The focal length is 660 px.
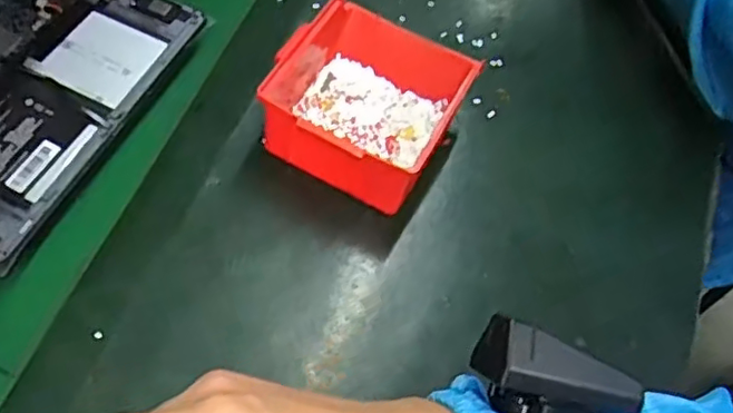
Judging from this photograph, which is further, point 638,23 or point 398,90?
point 638,23

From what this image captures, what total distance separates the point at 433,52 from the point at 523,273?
0.588 feet

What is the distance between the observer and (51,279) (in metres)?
0.419

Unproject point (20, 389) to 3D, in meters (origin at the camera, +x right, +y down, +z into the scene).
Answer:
(-0.210, 0.111, 0.379)

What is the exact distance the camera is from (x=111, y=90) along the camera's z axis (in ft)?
1.602

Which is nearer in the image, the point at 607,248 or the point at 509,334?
the point at 509,334

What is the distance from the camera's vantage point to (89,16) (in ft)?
1.740

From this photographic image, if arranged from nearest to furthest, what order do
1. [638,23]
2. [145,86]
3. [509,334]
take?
[509,334] < [145,86] < [638,23]

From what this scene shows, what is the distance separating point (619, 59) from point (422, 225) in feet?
0.830

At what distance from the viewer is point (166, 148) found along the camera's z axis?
1.593ft

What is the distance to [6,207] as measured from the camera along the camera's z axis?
42.5cm

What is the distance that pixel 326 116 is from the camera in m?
0.513

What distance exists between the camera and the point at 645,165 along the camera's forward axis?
54.8 cm

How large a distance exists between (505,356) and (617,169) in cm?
30.4

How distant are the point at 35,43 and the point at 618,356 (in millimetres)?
487

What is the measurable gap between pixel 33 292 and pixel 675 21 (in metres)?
0.525

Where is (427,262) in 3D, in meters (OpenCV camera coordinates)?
(0.042, 0.039, 0.470)

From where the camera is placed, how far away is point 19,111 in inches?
18.53

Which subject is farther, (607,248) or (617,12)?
(617,12)

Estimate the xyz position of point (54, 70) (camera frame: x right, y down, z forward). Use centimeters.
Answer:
(-23.8, -10.4, 49.2)

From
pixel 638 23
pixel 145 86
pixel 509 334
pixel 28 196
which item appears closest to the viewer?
pixel 509 334

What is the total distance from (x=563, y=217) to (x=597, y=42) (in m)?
0.194

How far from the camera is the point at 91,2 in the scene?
0.539 metres
